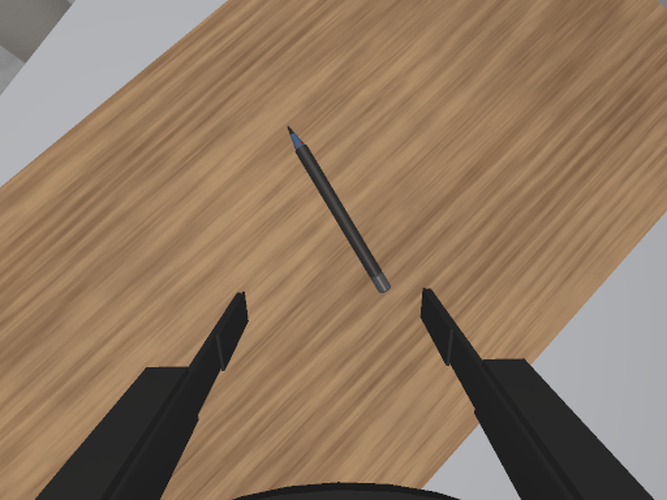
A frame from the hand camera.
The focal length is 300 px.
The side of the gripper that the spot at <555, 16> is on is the right.
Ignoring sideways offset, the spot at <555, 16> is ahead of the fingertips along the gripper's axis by 4 inches.
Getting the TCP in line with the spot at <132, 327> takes 5 inches to the left and 1 inch down.
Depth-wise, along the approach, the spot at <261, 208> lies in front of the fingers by 2 inches.
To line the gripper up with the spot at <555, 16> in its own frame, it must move 7 inches up.
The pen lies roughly 2 inches from the fingertips.
